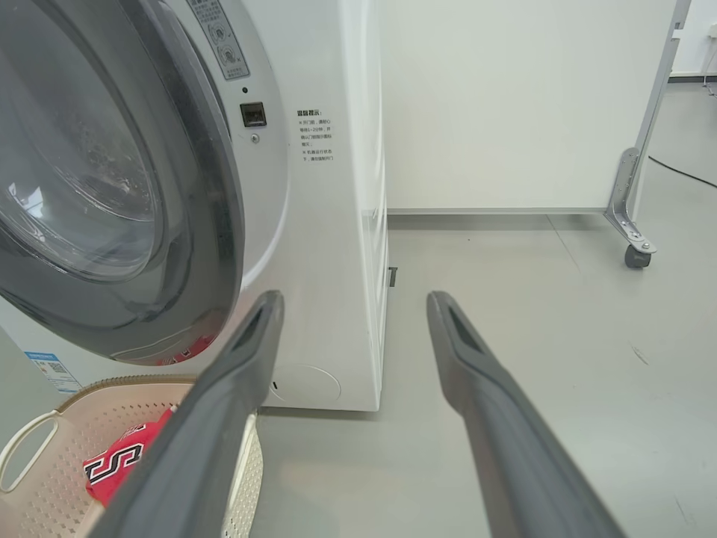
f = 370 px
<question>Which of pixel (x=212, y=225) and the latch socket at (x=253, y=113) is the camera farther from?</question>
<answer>the latch socket at (x=253, y=113)</answer>
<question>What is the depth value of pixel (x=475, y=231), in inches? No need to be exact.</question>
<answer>about 40 in</answer>
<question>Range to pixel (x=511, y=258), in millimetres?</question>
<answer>about 911 mm</answer>
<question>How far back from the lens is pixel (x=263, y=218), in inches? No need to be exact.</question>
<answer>about 15 in</answer>
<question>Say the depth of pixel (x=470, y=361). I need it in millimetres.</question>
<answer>about 78 mm</answer>
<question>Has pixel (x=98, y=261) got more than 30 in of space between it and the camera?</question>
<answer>no</answer>
